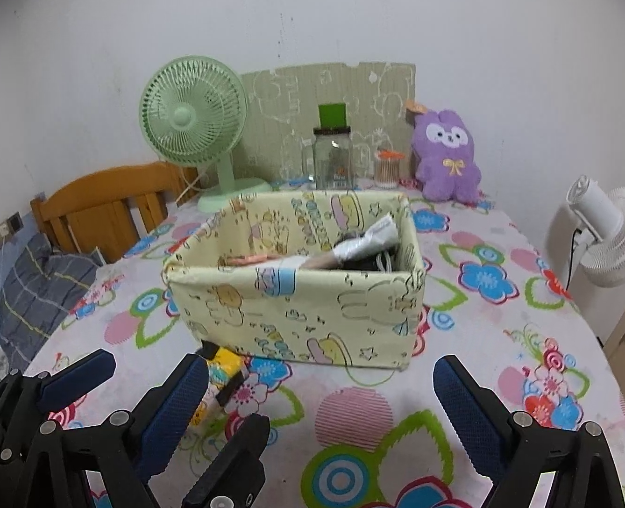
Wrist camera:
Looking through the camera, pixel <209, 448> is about 168 mm away.
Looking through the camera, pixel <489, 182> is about 607 mm away.
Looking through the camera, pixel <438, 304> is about 276 mm away.
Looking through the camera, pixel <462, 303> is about 274 mm away.
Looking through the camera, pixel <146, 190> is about 727 mm away.
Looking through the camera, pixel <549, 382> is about 169 mm away.
